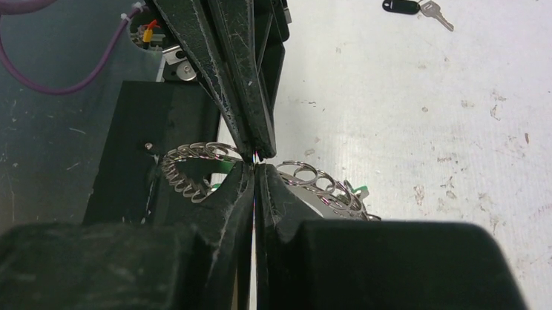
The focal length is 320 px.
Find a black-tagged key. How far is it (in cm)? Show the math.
Position in the image: (395, 5)
Edge pixels: (382, 3), (419, 8)
Apparent size = √((419 − 382)² + (8 − 3)²) = 37 px
Real size ≈ 4.8 cm
Distance = focal length × real size ÷ apparent size = 320 × 4.8 ÷ 37 = 41.5 cm
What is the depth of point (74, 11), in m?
0.478
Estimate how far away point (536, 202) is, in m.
0.326
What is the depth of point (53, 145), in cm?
39.8
